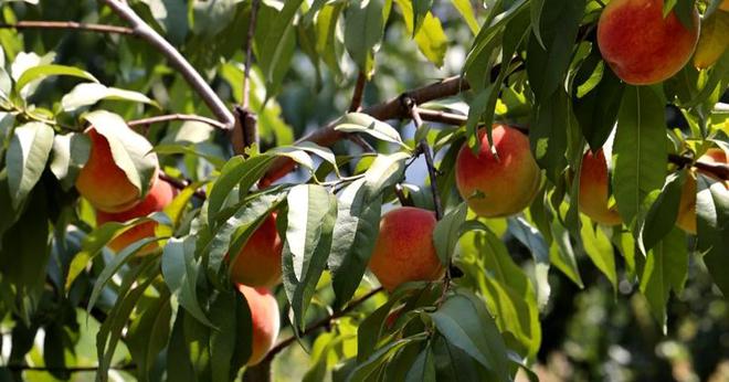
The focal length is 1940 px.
Measured across, the peach at (x=498, y=173) comes to 0.2 ft.
For the green leaf at (x=306, y=244), the width is 0.1 ft.
The nearer to the camera, of the green leaf at (x=306, y=244) and the tree branch at (x=378, y=114), is the green leaf.
Along the camera's viewing axis, the peach at (x=498, y=173) is 5.1 ft out.
